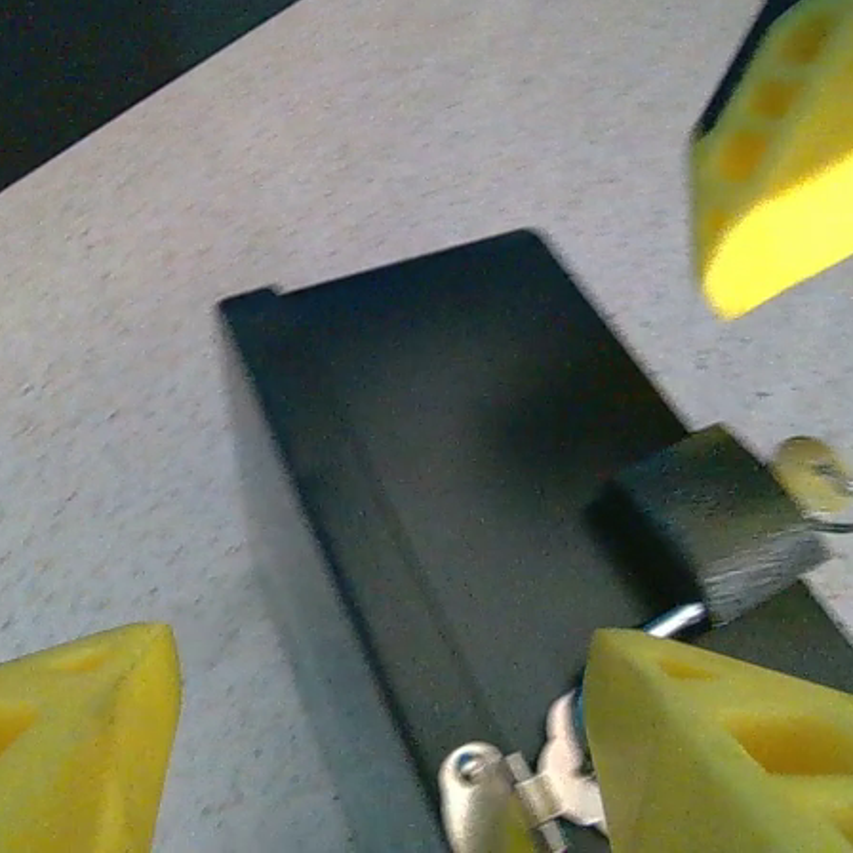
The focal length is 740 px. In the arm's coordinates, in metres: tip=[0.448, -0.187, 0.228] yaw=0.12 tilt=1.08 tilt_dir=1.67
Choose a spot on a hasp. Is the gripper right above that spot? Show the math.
Hasp: pixel (492, 789)
Spot straight below the gripper: (369, 727)
Offset right in the picture ~ 0.019 m
Offset up in the picture ~ -0.010 m
Picture right, in the arm's axes = (cos(yaw), sin(yaw)) = (cos(0.12), sin(0.12)) = (0.993, 0.120)
Picture up, in the arm's axes = (-sin(yaw), cos(yaw)) = (-0.120, 0.993)
Move = offset right * picture right + offset up * picture up = 0.019 * (0.993, 0.120) + (-0.010) * (-0.120, 0.993) = (0.020, -0.008) m
Goal = tip + move = (0.448, -0.187) + (0.020, -0.008) = (0.468, -0.195) m
Distance to move = sqrt(0.020**2 + (-0.008)**2) = 0.022 m
Lined up (within 0.02 m)? 0.022 >= 0.02, so no
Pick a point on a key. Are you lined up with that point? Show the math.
Key: pixel (829, 484)
Spot straight below the gripper: (369, 727)
Offset right in the picture ~ 0.090 m
Offset up in the picture ~ 0.045 m
Picture right, in the arm's axes = (cos(yaw), sin(yaw)) = (cos(0.12), sin(0.12)) = (0.993, 0.120)
Picture up, in the arm's axes = (-sin(yaw), cos(yaw)) = (-0.120, 0.993)
Move = offset right * picture right + offset up * picture up = 0.090 * (0.993, 0.120) + 0.045 * (-0.120, 0.993) = (0.084, 0.055) m
Goal = tip + move = (0.448, -0.187) + (0.084, 0.055) = (0.532, -0.132) m
Distance to move = sqrt(0.084**2 + 0.055**2) = 0.100 m
Lined up (within 0.02 m)? 0.100 >= 0.02, so no
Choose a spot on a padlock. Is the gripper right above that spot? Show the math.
Padlock: pixel (711, 511)
Spot straight below the gripper: (369, 727)
Offset right in the picture ~ 0.061 m
Offset up in the picture ~ 0.034 m
Picture right, in the arm's axes = (cos(yaw), sin(yaw)) = (cos(0.12), sin(0.12)) = (0.993, 0.120)
Picture up, in the arm's axes = (-sin(yaw), cos(yaw)) = (-0.120, 0.993)
Move = offset right * picture right + offset up * picture up = 0.061 * (0.993, 0.120) + 0.034 * (-0.120, 0.993) = (0.056, 0.041) m
Goal = tip + move = (0.448, -0.187) + (0.056, 0.041) = (0.504, -0.146) m
Distance to move = sqrt(0.056**2 + 0.041**2) = 0.069 m
Lined up (within 0.02 m)? 0.069 >= 0.02, so no
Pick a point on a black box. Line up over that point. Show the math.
Black box: pixel (425, 433)
Spot straight below the gripper: (369, 727)
Offset right in the picture ~ 0.011 m
Offset up in the picture ~ 0.056 m
Picture right, in the arm's axes = (cos(yaw), sin(yaw)) = (cos(0.12), sin(0.12)) = (0.993, 0.120)
Picture up, in the arm's axes = (-sin(yaw), cos(yaw)) = (-0.120, 0.993)
Move = offset right * picture right + offset up * picture up = 0.011 * (0.993, 0.120) + 0.056 * (-0.120, 0.993) = (0.004, 0.057) m
Goal = tip + move = (0.448, -0.187) + (0.004, 0.057) = (0.452, -0.130) m
Distance to move = sqrt(0.004**2 + 0.057**2) = 0.057 m
Already lined up (within 0.02 m)? 0.057 >= 0.02, so no
